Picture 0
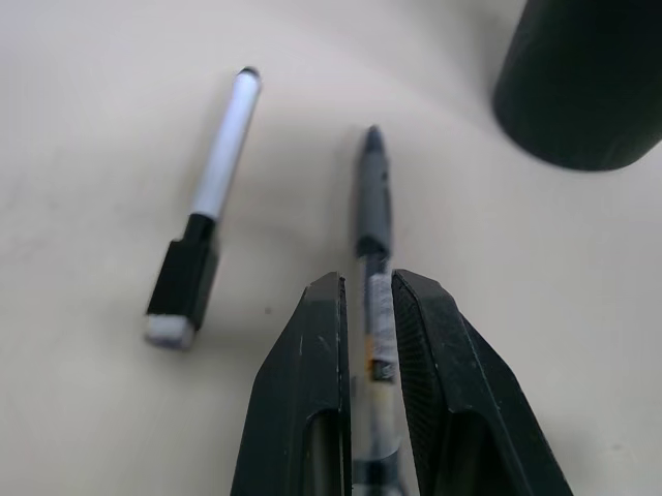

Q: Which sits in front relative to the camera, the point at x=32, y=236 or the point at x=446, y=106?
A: the point at x=32, y=236
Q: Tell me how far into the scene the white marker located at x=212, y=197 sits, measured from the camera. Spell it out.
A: thirteen centimetres
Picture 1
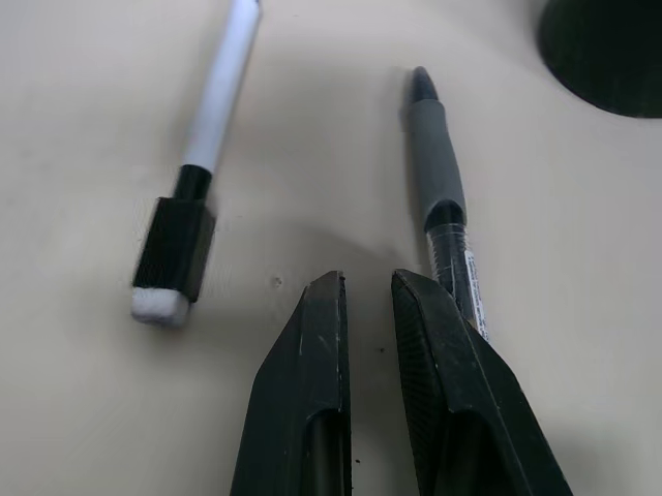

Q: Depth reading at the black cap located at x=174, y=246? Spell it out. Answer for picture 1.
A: ten centimetres
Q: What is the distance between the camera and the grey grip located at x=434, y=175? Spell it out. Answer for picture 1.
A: eleven centimetres
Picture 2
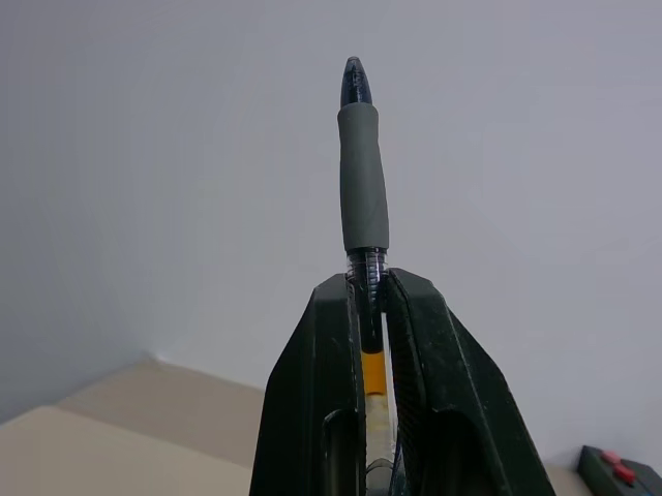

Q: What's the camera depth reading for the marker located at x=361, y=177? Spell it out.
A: eleven centimetres
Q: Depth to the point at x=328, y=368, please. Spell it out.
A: six centimetres
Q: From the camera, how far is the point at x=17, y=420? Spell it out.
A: forty centimetres
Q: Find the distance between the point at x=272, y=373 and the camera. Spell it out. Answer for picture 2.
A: seven centimetres
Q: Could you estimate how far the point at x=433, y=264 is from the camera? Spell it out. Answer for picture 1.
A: ten centimetres
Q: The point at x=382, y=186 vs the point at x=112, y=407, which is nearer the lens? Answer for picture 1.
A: the point at x=112, y=407
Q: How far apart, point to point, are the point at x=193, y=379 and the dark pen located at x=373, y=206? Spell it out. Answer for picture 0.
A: seven centimetres
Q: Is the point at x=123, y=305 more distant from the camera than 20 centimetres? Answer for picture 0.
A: no
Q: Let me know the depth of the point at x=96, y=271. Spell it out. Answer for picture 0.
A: twelve centimetres
